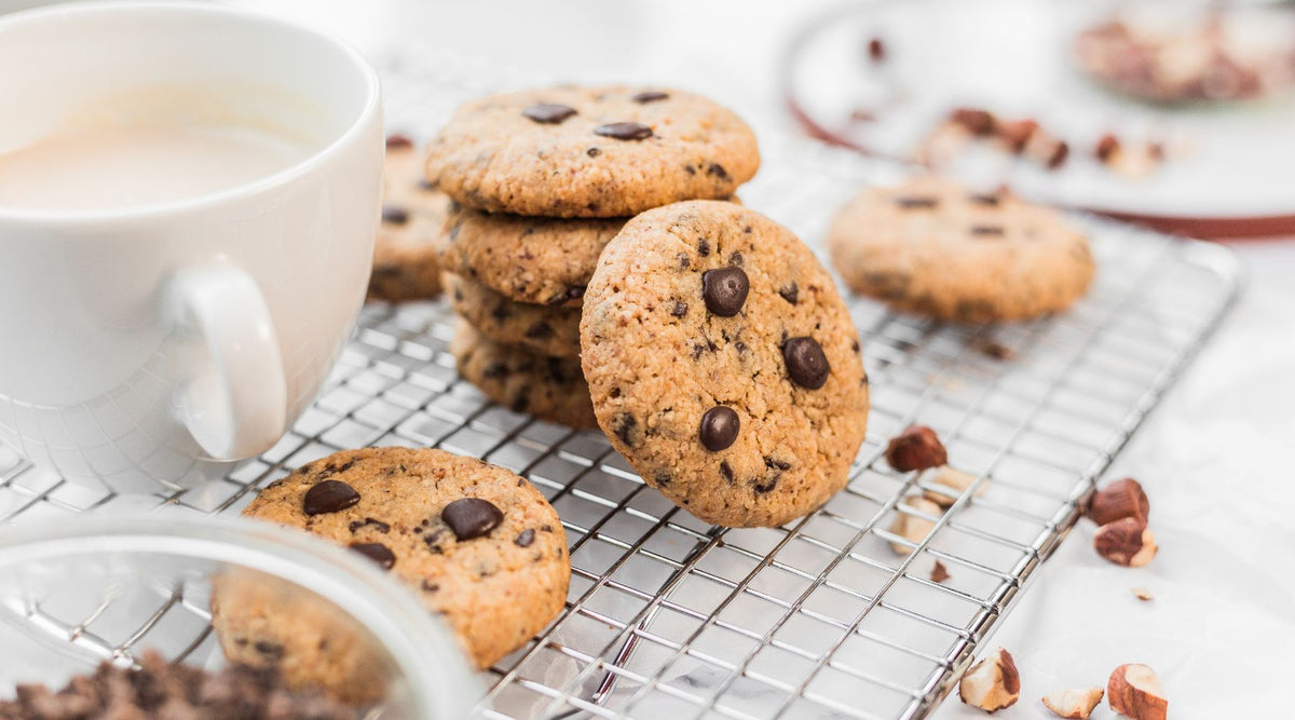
What size is the stack of cookies at 561,219 along its longest edge, in mm? Reply in plain English. Answer: Measured along its longest side, the stack of cookies at 561,219 is about 71 mm.
need width of the cup handle at 234,367
Answer in mm. Reply in plain English. Answer: Measured across, the cup handle at 234,367 comes to 19 mm.
What length does the cookie with chocolate chips at 416,543 have, in mm? Reply in plain English. Answer: The estimate for the length of the cookie with chocolate chips at 416,543 is 65 mm.
For the stack of cookies at 561,219 and the cup handle at 234,367, which is farther from the camera? Reply in plain English. Answer: Between the cup handle at 234,367 and the stack of cookies at 561,219, the one that lies farther from the camera is the stack of cookies.
